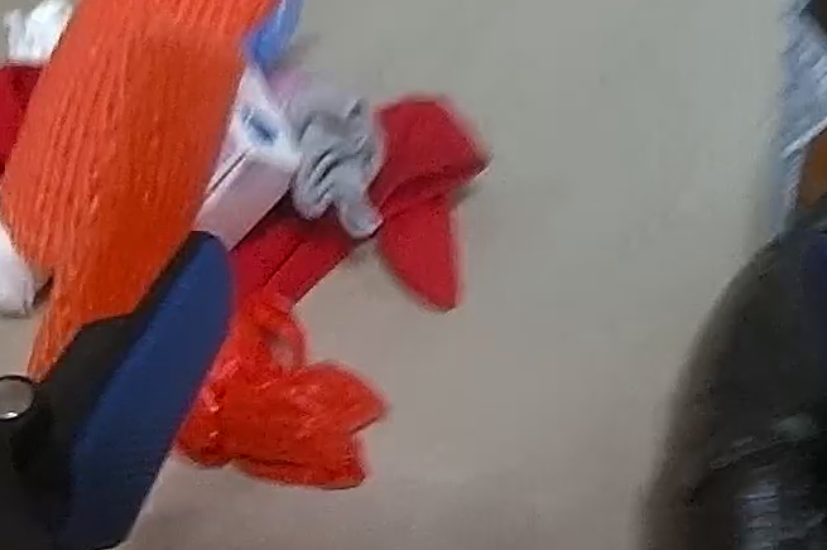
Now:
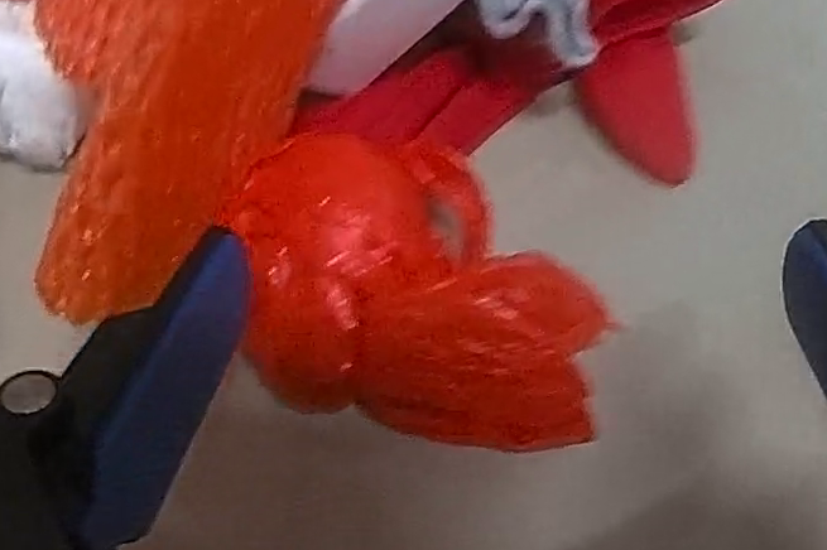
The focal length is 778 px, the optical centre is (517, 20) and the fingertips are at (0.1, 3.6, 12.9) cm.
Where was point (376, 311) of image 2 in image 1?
[229, 401]
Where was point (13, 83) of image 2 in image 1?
out of view
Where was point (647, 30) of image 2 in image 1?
[426, 199]
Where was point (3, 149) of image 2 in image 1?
out of view
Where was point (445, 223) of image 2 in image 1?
[279, 345]
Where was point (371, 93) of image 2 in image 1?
[232, 257]
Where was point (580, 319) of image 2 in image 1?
[355, 403]
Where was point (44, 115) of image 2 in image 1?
[11, 280]
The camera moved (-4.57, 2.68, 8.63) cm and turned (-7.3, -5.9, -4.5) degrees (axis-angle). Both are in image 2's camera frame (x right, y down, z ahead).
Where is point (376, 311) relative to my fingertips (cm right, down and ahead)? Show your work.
Same point in image 1: (229, 401)
Lens distortion: too large to triangulate
Depth ≈ 13.2 cm
Right of the camera ≈ -2.5 cm
Down from the camera ≈ 5.3 cm
From the fingertips = (right, down, depth) - fingertips = (-2.5, 5.3, 13.2) - (0.1, 3.6, 12.9) = (-2.6, 1.7, 0.3) cm
If I closed now, would that point be between the fingertips? maybe
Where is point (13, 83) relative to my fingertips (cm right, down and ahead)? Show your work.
Same point in image 1: out of view, so can't triangulate
Depth ≈ 17.9 cm
Right of the camera ≈ -13.7 cm
Down from the camera ≈ 1.7 cm
From the fingertips = (right, down, depth) - fingertips = (-13.7, 1.7, 17.9) - (0.1, 3.6, 12.9) = (-13.8, -1.9, 5.0) cm
If I closed now, would that point be between the fingertips? no
